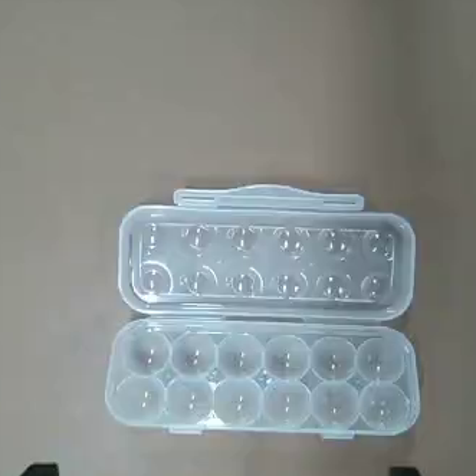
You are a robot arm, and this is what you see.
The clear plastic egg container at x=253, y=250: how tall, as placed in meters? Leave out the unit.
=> 0.023
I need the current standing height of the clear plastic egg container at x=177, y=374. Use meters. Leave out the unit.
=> 0.057
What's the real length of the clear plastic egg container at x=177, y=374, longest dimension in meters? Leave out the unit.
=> 0.309
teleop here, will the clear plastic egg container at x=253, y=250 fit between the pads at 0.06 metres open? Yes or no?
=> no
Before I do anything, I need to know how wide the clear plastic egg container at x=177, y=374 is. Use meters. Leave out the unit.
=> 0.110
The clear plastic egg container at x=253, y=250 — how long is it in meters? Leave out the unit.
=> 0.302
